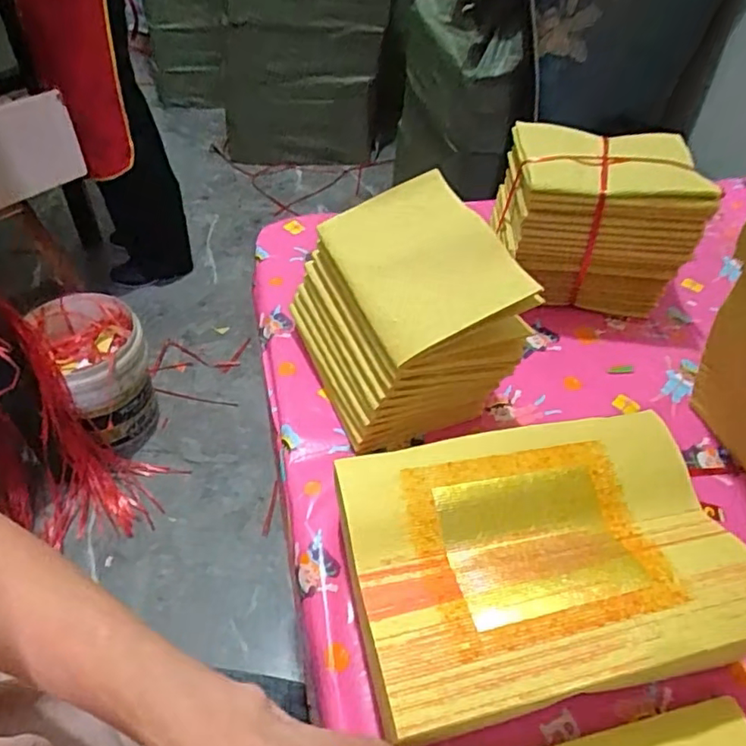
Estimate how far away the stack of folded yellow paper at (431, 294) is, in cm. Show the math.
Edge pixels: (366, 200), (472, 419)
Real span ≈ 19.9 cm
Span in the image = √((472 - 366)² + (419 - 200)²) = 243 px
Focal length ≈ 590 px
Distance from the camera = focal length × real span / span in the image = 590 × 19.9 / 243 = 48.3 cm
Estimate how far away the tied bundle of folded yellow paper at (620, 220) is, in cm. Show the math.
Edge pixels: (491, 210), (717, 210)
Real span ≈ 22.3 cm
Span in the image = 717 - 491 = 226 px
Distance from the camera = focal length × real span / span in the image = 590 × 22.3 / 226 = 58.2 cm
